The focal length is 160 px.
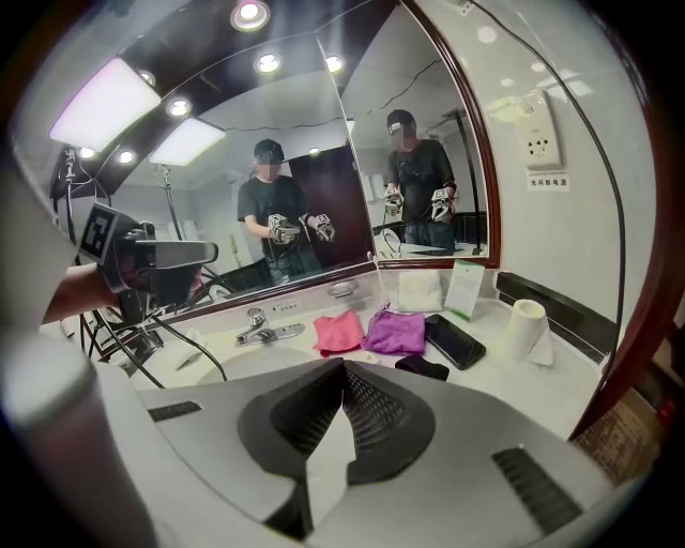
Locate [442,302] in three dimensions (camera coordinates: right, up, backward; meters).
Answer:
(0.285, -0.073, -0.427)

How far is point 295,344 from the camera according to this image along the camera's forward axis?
45.3 centimetres

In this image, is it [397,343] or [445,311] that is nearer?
[397,343]

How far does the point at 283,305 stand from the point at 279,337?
0.127 meters

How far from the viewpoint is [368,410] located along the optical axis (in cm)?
7.1

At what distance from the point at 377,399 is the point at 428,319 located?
0.387 metres

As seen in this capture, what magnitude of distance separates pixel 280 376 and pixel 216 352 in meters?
0.622

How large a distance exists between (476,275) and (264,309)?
2.250 ft

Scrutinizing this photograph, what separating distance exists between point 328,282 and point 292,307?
0.552 ft

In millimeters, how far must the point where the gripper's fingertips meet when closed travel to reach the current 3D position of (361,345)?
285

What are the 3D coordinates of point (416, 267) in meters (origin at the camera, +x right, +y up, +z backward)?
(0.228, 0.033, -0.484)

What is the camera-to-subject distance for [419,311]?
44.4cm

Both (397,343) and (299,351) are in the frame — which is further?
(299,351)

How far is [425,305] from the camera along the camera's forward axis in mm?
436

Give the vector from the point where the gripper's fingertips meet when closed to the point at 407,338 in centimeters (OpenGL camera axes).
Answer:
(15.1, -8.9, -23.9)

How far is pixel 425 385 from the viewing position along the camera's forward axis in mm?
65

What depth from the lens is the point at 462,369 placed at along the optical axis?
24.3 centimetres

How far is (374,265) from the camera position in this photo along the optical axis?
0.564 metres

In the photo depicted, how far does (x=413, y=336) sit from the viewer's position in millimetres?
344

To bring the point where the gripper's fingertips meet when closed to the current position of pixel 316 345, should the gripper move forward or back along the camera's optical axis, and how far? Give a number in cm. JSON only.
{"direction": "forward", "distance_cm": 28.5}

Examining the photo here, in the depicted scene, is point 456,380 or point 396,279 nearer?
point 456,380

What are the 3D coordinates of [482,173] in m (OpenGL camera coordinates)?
(0.358, 0.270, -0.301)

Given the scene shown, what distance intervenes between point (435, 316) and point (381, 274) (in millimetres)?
234

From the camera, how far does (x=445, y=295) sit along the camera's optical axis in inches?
16.97

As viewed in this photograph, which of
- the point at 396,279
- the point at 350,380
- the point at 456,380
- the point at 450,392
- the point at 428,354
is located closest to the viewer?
the point at 450,392

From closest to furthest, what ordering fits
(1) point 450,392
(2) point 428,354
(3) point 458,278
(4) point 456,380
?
(1) point 450,392, (4) point 456,380, (2) point 428,354, (3) point 458,278

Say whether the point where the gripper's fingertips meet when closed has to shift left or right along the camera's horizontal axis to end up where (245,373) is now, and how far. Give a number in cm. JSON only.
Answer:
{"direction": "left", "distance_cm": 27.0}
